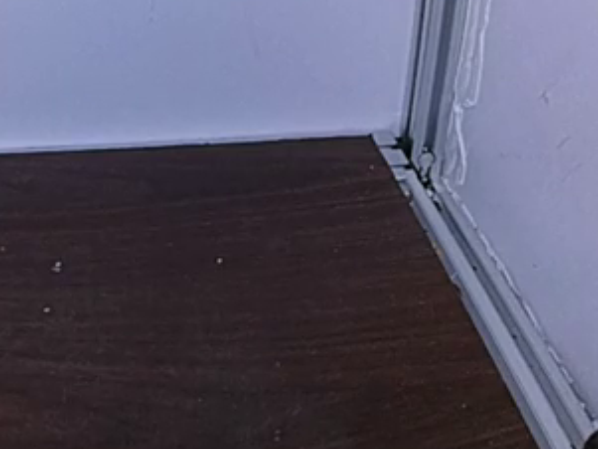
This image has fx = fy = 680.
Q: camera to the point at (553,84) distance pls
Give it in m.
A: 0.363 m.
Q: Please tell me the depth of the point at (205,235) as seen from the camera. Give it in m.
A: 0.401 m.
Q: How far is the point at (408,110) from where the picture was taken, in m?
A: 0.526 m.
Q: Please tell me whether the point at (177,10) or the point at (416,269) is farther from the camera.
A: The point at (177,10).
